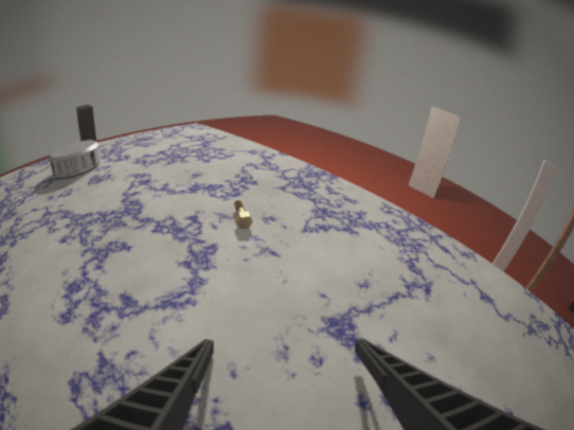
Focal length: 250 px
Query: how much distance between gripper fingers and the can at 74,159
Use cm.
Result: ~35.4 centimeters
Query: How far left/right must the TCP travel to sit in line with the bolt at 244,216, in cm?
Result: left: 2.8 centimeters
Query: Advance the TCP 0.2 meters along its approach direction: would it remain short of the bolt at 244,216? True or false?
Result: false
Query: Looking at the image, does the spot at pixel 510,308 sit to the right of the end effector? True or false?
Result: true
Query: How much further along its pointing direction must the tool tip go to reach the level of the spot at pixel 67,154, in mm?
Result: ~154 millimeters
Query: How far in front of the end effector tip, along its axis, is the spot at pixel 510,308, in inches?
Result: ~1.3 inches
